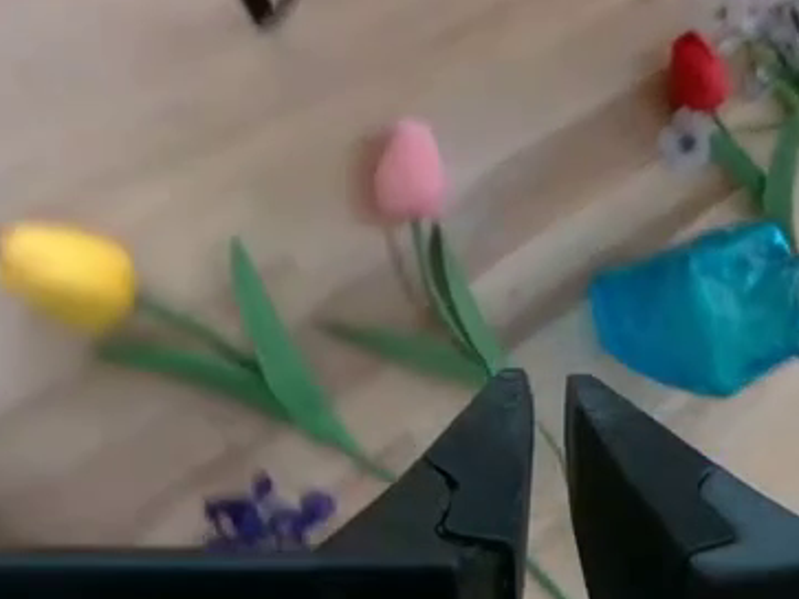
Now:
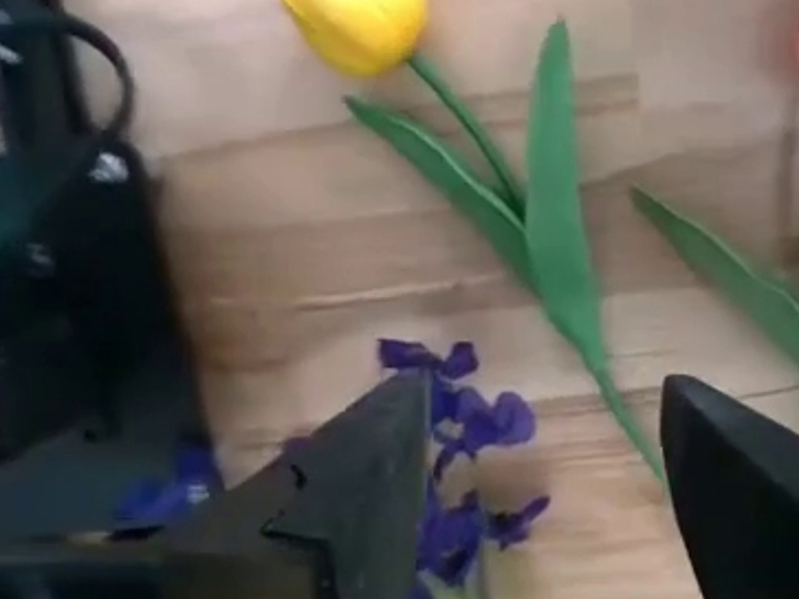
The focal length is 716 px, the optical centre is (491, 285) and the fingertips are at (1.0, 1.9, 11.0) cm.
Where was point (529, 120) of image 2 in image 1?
[237, 306]
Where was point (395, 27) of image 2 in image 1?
[123, 284]
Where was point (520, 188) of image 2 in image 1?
[248, 354]
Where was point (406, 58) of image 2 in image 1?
[136, 302]
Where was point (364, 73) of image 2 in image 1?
[106, 325]
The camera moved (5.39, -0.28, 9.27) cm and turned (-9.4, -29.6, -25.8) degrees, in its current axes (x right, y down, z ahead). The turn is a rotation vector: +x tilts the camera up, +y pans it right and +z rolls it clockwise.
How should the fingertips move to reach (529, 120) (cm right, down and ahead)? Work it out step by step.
Same point in image 1: (237, 306)
Lens distortion: small
Without the rotation = (237, 306) rotated by (9.4, 29.6, 25.8) degrees = (648, 163)
Disparity in x = 648 - 529 = 119 px
Pixels from centre = 648 - 491 = 157 px
Depth = (focal length × move right - pixels from centre × move ahead) / disparity = (716 × 5.39 - 157 × 9.27) / 119 = (3859.24 - 1455.39) / 119 = 2403.85 / 119 = 20.2 cm
Right of the camera = (x - centre x) × depth / focal length = (529 - 491) × 20.2 / 716 = 1.1 cm
Down from the camera = (y - centre y) × depth / focal length = (120 - 285) × 20.2 / 716 = -4.7 cm
Offset = (right, down, depth) - fingertips = (1.1, -4.7, 20.2) - (1.0, 1.9, 11.0) = (0.1, -6.6, 9.2) cm
Would the fingertips close on that exact spot? no
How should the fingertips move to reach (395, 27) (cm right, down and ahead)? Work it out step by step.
Same point in image 1: (123, 284)
Lens distortion: small
Without the rotation = (123, 284) rotated by (9.4, 29.6, 25.8) degrees = (565, 104)
Disparity in x = 565 - 395 = 170 px
Pixels from centre = 565 - 491 = 74 px
Depth = (focal length × move right - pixels from centre × move ahead) / disparity = (716 × 5.39 - 74 × 9.27) / 170 = (3859.24 - 685.98) / 170 = 3173.26 / 170 = 18.7 cm
Right of the camera = (x - centre x) × depth / focal length = (395 - 491) × 18.7 / 716 = -2.5 cm
Down from the camera = (y - centre y) × depth / focal length = (27 - 285) × 18.7 / 716 = -6.7 cm
Offset = (right, down, depth) - fingertips = (-2.5, -6.7, 18.7) - (1.0, 1.9, 11.0) = (-3.5, -8.6, 7.7) cm
Would the fingertips close on that exact spot? no
